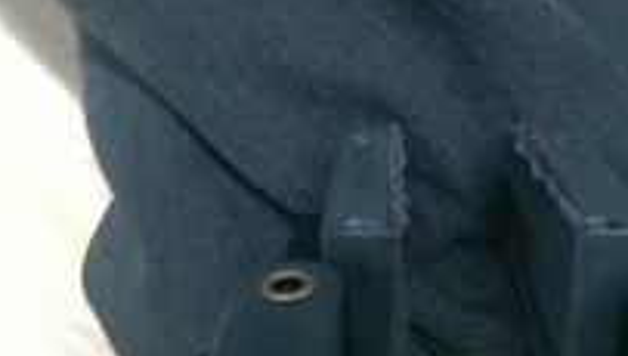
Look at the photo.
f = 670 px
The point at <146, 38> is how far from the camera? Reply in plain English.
11.9 centimetres.
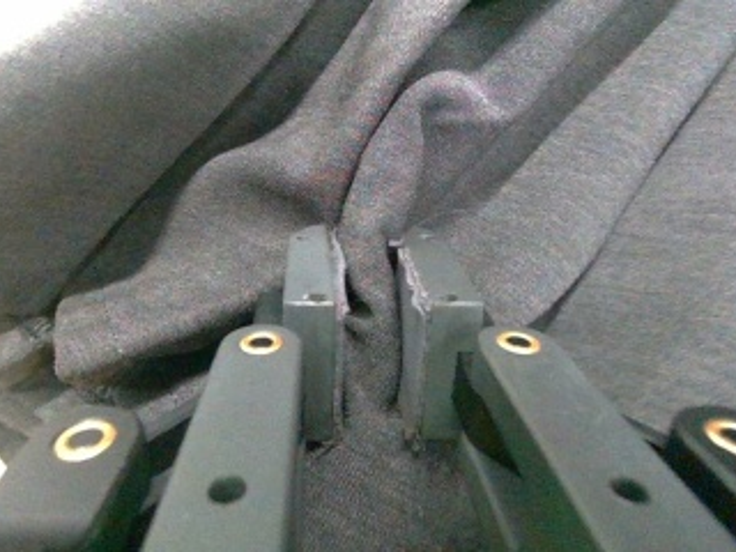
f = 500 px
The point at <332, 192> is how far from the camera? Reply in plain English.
12.9 centimetres.
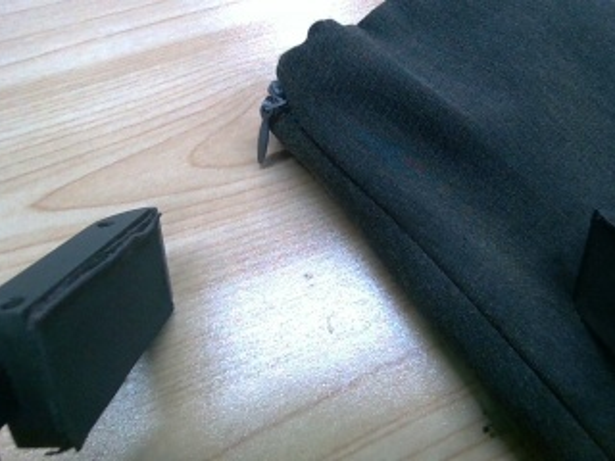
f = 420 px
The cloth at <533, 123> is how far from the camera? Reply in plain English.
9.8 centimetres.
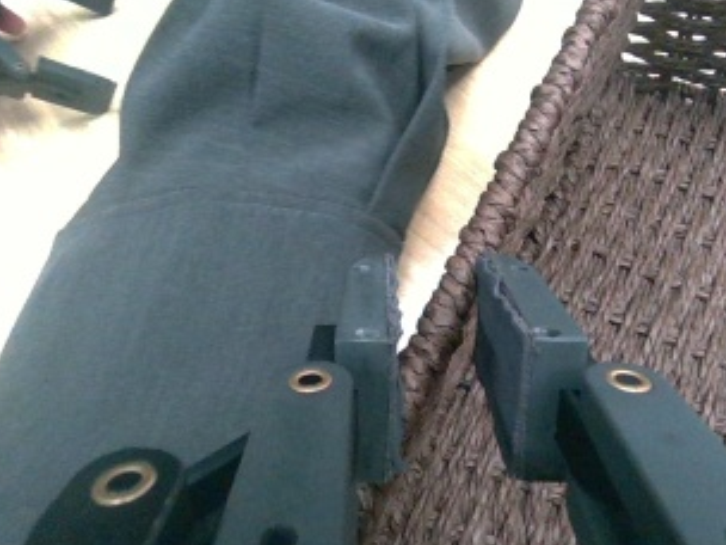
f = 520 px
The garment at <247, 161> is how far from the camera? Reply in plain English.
18.6 centimetres.
